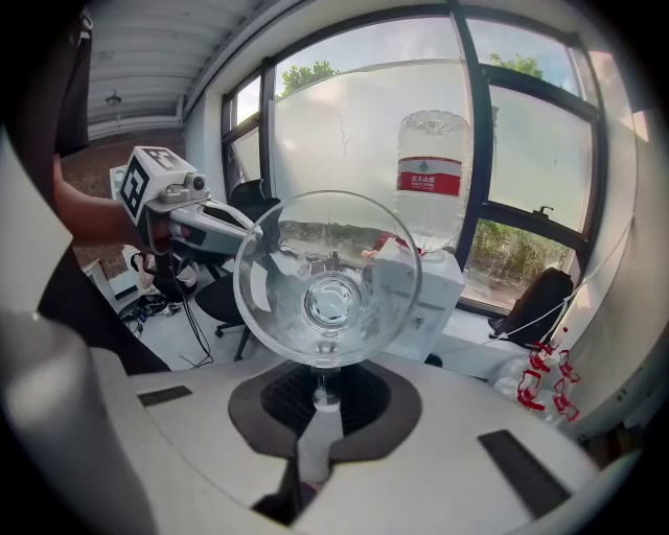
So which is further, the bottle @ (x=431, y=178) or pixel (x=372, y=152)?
pixel (x=372, y=152)

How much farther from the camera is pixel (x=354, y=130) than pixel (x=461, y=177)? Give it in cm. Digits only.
59.7

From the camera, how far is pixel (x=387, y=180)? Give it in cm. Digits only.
98.7

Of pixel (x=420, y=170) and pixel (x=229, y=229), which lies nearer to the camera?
pixel (x=229, y=229)

